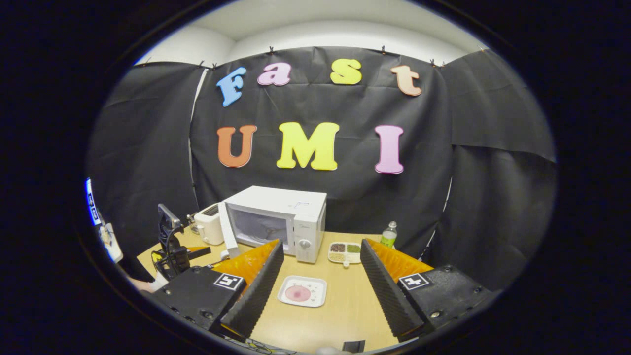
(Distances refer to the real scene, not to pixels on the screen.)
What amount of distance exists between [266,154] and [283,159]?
11.3 cm

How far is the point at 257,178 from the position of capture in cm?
96.6

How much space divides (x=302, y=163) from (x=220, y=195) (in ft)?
2.330

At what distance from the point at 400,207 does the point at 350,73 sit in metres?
1.035

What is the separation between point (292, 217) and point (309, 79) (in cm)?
92.5

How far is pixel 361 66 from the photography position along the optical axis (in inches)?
28.95

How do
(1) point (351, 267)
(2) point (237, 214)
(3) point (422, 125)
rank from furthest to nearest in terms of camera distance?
1. (3) point (422, 125)
2. (2) point (237, 214)
3. (1) point (351, 267)

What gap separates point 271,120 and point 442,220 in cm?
139.2

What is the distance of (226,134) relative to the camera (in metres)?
0.924

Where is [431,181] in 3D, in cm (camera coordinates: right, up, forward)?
(73.2, 0.0, 81.8)

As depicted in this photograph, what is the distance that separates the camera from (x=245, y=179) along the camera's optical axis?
3.215 feet

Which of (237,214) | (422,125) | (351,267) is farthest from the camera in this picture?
(422,125)

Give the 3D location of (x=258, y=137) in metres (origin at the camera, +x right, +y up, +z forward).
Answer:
(-0.377, 0.316, 0.912)

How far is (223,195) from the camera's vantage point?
1033 mm

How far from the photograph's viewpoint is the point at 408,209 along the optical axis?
88.3 cm

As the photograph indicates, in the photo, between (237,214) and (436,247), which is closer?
(237,214)

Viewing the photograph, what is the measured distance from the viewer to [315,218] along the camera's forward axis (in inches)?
20.54

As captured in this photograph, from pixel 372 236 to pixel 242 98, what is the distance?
1.304 meters

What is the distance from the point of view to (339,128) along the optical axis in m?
0.861

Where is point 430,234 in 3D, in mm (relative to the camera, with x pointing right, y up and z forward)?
(846, -450, 889)

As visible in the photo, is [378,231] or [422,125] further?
[378,231]

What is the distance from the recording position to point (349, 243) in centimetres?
70.3
